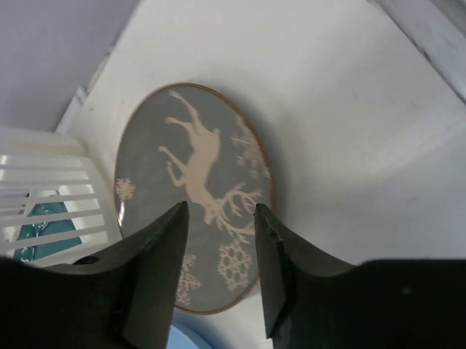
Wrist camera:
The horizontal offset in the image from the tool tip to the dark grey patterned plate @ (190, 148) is 3.6 centimeters left.
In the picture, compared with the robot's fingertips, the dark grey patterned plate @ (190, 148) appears higher.
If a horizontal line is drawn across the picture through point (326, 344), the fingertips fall above it.
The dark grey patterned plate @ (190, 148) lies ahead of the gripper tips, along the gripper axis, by 11.7 centimeters.
